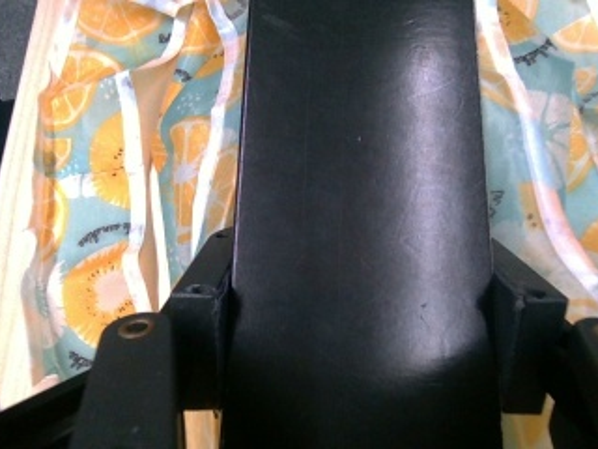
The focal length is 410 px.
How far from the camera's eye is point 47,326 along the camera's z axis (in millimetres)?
175

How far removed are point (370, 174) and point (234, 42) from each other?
6.24 inches

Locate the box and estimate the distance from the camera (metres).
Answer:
(359, 169), 0.083 metres

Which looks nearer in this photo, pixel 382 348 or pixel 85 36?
pixel 382 348

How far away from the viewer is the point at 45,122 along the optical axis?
0.669 feet

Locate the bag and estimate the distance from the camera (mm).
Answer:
[99,188], 192 mm

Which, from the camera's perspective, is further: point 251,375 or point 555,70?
point 555,70

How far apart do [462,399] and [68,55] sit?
24.0 cm

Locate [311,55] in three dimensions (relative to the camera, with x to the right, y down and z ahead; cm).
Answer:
(0.3, -3.7, 8.9)

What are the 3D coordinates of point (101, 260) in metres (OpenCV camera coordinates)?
(-0.087, 0.016, 0.181)

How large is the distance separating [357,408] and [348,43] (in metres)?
0.075

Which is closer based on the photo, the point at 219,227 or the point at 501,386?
the point at 501,386

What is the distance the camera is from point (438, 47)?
89 mm

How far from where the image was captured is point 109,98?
20.6 centimetres

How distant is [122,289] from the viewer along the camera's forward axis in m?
0.178

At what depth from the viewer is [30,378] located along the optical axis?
16.9 centimetres

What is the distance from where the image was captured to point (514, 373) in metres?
0.072

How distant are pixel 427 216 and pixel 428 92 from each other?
0.028m

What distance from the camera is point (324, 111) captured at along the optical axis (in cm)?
8.6
